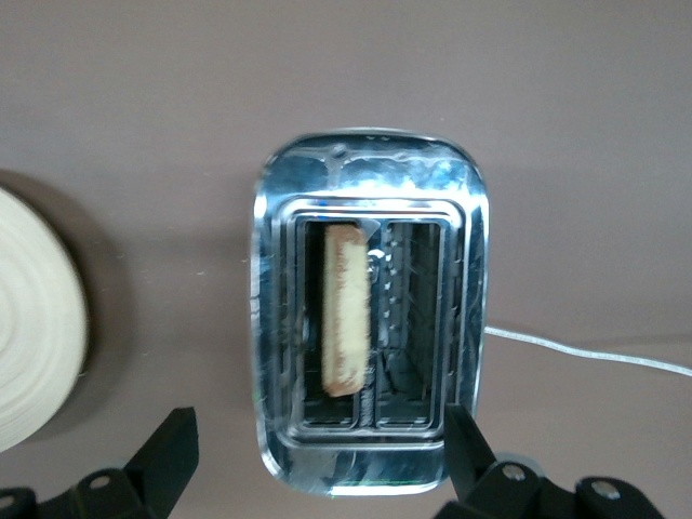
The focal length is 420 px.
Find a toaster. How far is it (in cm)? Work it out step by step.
Pixel: (368, 466)
Edge pixels: (359, 495), (374, 129)
Span in pixels = sqrt((374 - 359)^2 + (495 - 129)^2) = 366 px
True span ≈ 24.8 cm
Distance = focal length * true span / span in pixels = 420 * 24.8 / 366 = 28.5 cm
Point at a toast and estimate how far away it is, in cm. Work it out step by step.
Pixel: (346, 323)
Edge pixels: (345, 224), (345, 395)
Span in pixels = 395 - 224 = 171 px
True span ≈ 10.0 cm
Distance = focal length * true span / span in pixels = 420 * 10.0 / 171 = 24.6 cm
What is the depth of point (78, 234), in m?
0.431
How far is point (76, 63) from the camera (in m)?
0.407
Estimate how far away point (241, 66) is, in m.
0.412
